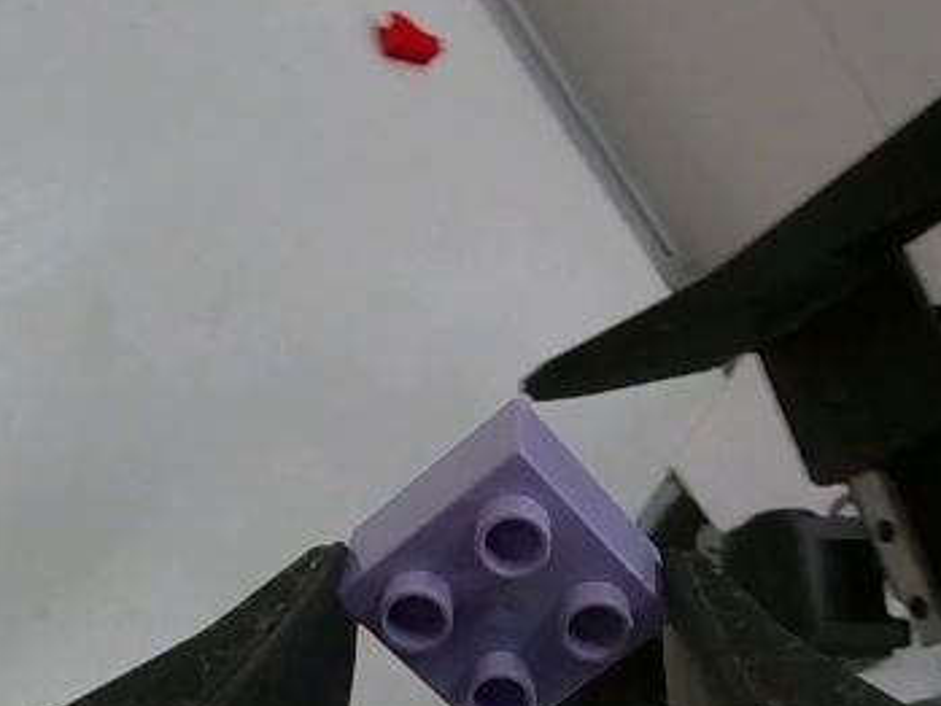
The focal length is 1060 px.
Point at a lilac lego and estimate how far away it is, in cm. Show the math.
Pixel: (505, 578)
Endpoints: (419, 480), (588, 680)
Size in the image = √((588 − 419)² + (680 − 480)²) = 262 px
Real size ≈ 3.5 cm
Depth = focal length × real size / size in the image = 1060 × 3.5 / 262 = 14.2 cm
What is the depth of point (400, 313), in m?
0.54
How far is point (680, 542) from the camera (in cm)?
63.9
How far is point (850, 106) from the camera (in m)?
0.67
